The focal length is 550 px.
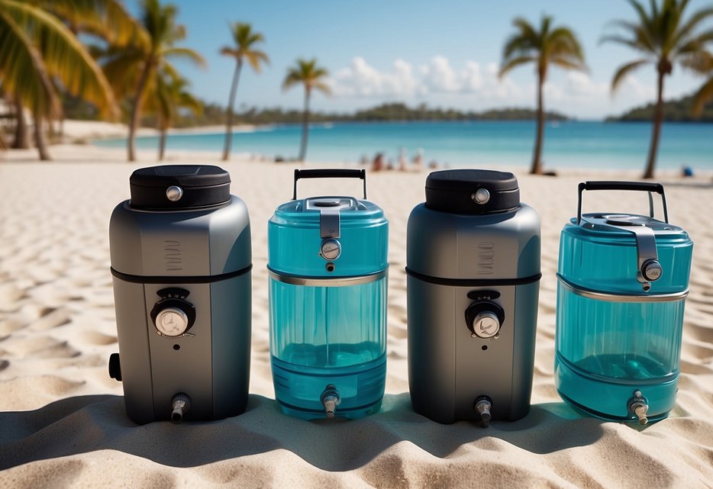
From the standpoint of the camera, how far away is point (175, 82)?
27731 mm

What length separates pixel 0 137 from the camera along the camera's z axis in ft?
25.6

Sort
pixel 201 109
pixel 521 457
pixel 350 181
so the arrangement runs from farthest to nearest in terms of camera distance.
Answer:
pixel 201 109
pixel 350 181
pixel 521 457

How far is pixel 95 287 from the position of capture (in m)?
4.22

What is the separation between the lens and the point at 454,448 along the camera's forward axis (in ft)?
6.43

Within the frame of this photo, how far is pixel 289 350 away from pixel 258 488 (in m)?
0.71

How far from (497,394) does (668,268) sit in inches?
32.4

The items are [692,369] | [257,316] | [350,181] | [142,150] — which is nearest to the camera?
[692,369]

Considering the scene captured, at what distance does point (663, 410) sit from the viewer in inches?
83.4

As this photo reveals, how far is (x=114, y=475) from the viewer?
5.73ft

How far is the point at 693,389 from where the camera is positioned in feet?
8.07

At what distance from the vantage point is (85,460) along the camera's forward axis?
179 centimetres

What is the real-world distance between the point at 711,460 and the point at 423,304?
1.18 meters

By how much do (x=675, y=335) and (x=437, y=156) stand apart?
47241mm

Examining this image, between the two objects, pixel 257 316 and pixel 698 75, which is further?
pixel 698 75

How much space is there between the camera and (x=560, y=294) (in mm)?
2326

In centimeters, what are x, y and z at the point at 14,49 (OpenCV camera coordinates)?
(-524, -300, 891)

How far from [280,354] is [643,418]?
1.46 m

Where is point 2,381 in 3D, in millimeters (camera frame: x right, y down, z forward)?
(-1588, 621, 2581)

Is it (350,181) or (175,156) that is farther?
(175,156)

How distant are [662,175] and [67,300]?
20802 millimetres

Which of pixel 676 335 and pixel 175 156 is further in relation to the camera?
pixel 175 156

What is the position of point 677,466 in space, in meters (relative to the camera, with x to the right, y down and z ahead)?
(1.07, 0.74, 1.74)
